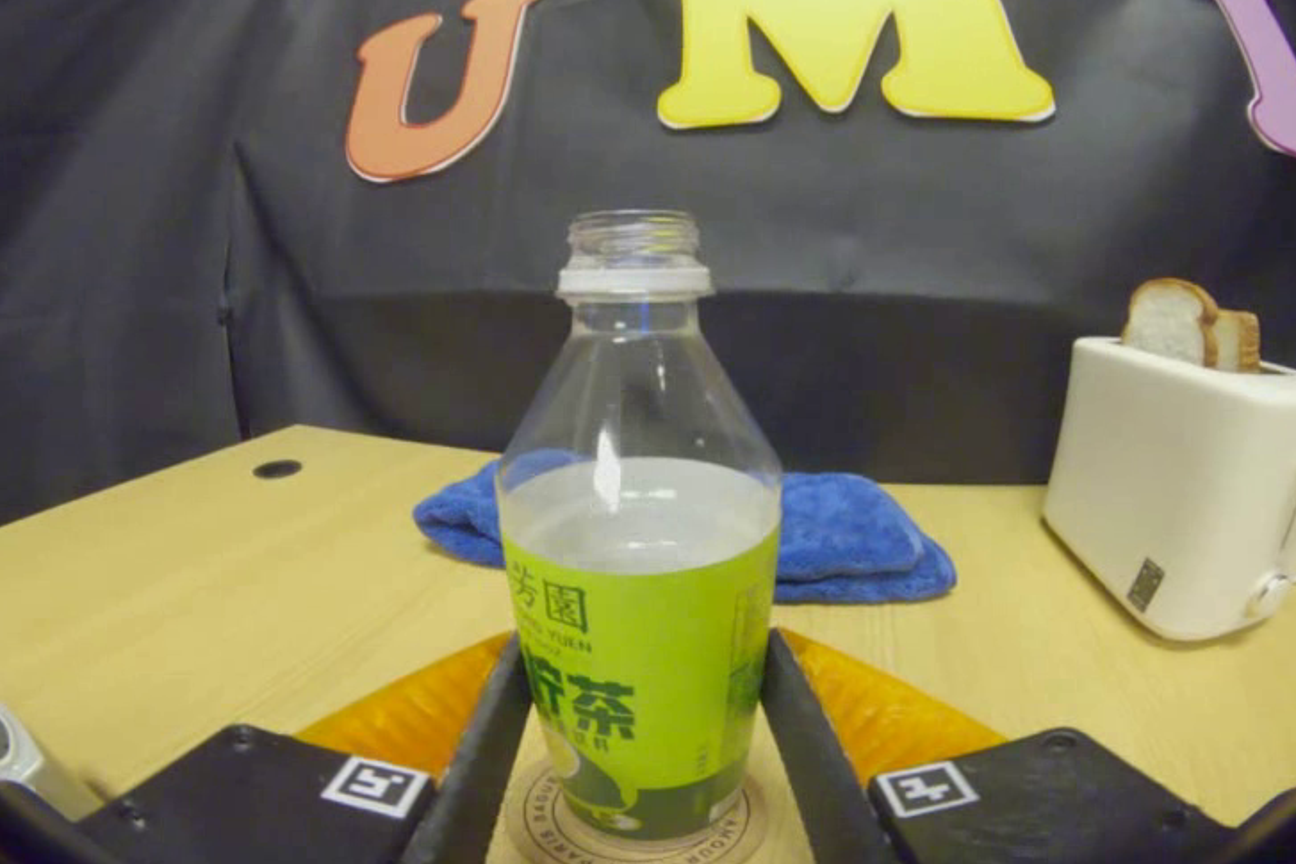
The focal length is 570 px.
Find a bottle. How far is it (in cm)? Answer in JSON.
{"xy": [637, 467], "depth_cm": 10.3}
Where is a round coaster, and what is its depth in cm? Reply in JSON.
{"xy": [542, 815], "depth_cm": 14.5}
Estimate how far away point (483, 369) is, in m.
0.580
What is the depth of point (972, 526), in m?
0.377
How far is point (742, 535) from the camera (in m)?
0.104
